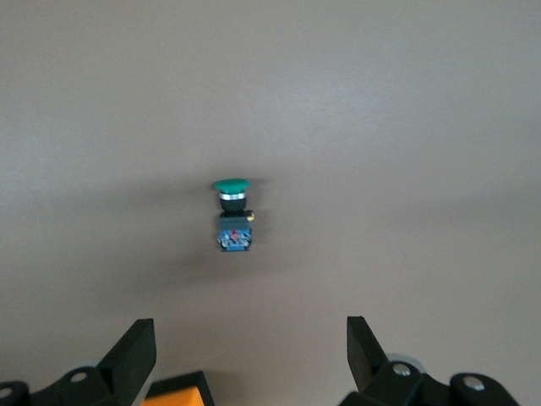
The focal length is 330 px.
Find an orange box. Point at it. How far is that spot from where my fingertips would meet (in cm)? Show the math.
Where the fingertips would meet: pixel (250, 323), depth ≈ 16.4 cm
Orange box: pixel (178, 388), depth ≈ 39.9 cm
Ahead = object depth − fingertip depth = 39.9 − 16.4 = 23.5 cm
Right of the fingertips ≈ -10.4 cm
Down from the fingertips ≈ 16.7 cm
Distance = √(ahead² + right² + down²) = √(23.5² + (-10.4)² + 16.7²) = 30.6 cm
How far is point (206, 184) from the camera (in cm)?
37.6
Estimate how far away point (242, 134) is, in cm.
36.6
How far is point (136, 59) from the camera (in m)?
0.349
